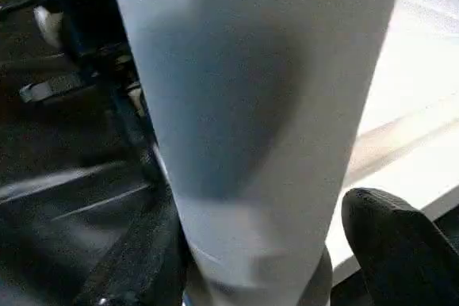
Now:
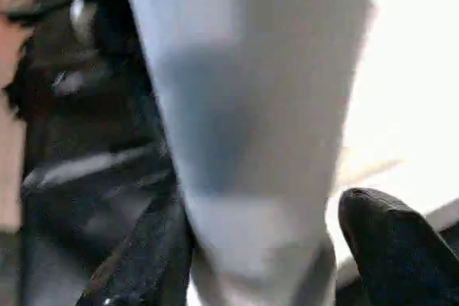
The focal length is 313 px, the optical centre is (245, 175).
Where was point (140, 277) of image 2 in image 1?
on the gripper
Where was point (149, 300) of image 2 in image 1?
on the gripper
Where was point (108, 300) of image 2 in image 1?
on the gripper
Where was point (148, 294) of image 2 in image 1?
on the gripper
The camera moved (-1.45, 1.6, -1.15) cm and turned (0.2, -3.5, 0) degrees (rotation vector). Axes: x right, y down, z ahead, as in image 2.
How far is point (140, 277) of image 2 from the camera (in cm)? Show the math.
Match in image 1: it moves with the camera, so can't triangulate
Depth by eye: about 6.6 cm
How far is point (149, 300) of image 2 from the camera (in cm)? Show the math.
Match in image 1: it moves with the camera, so can't triangulate
Depth by eye: about 6.2 cm
